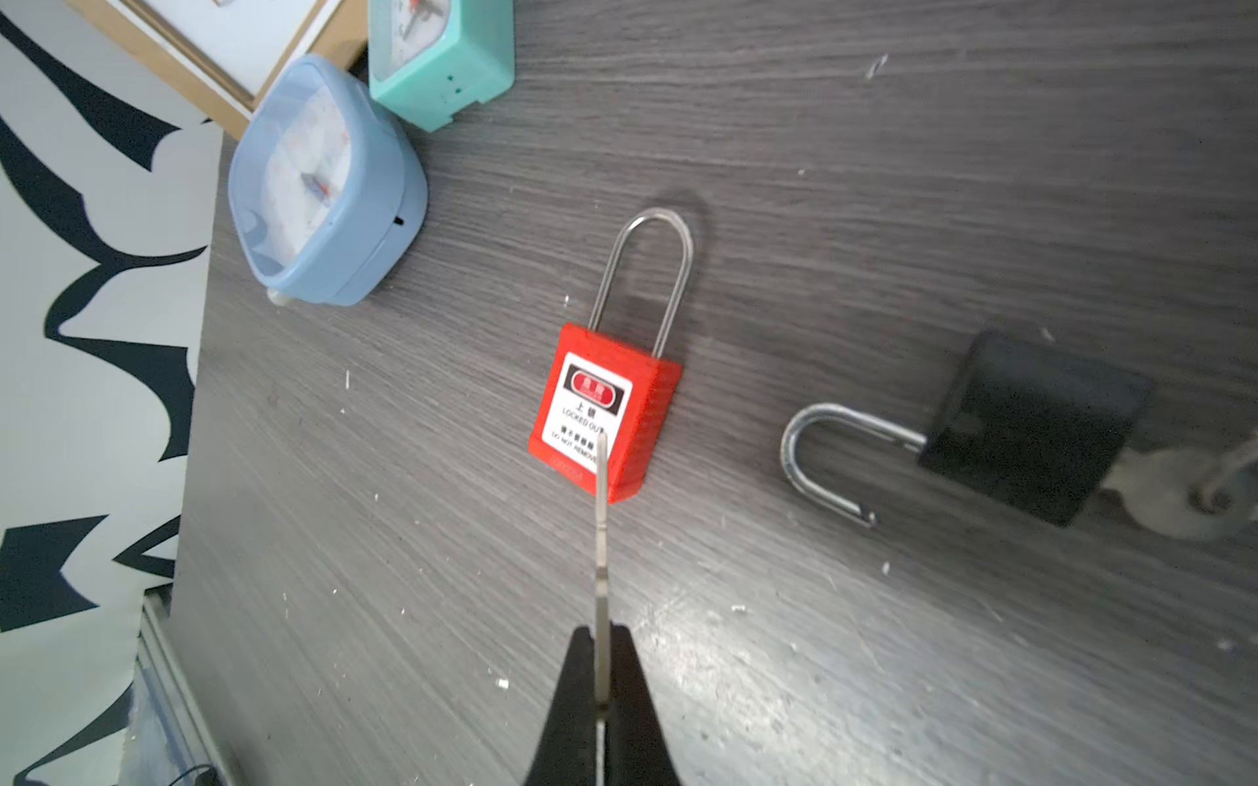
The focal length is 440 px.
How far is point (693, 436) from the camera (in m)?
0.144
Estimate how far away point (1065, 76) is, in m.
0.098
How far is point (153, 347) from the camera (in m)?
0.423
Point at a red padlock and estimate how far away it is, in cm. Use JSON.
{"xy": [609, 388], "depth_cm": 13.8}
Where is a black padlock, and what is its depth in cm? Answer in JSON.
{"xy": [1037, 416], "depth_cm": 9.2}
